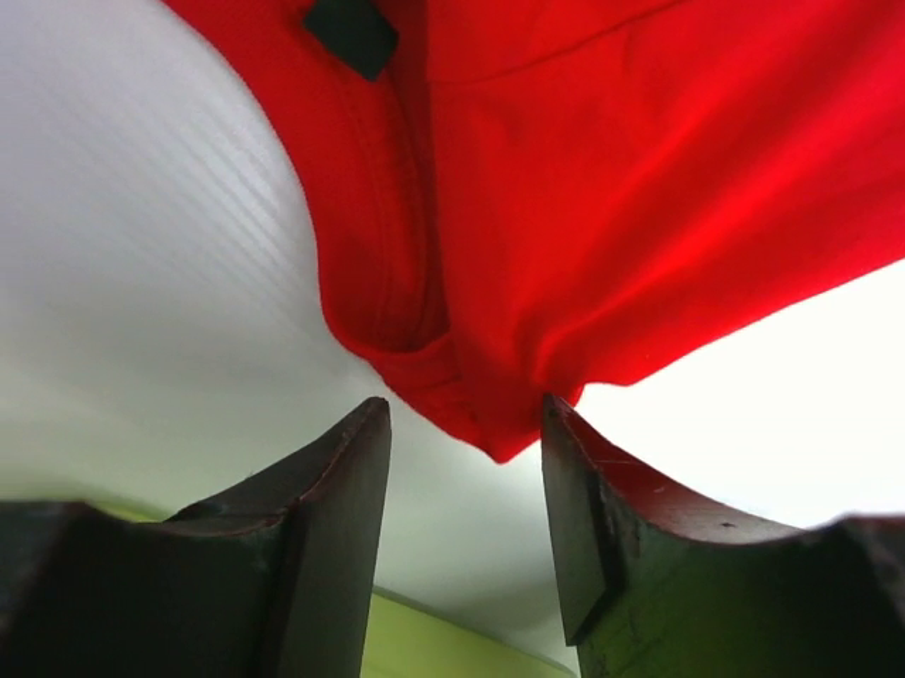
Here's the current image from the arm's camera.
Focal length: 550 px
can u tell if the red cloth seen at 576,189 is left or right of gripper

Right

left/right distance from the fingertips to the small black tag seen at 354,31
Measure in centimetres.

Left: 2.1 cm

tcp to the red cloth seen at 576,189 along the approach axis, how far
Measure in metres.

0.028 m

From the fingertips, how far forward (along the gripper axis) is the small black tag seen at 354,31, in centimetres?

3.0 cm

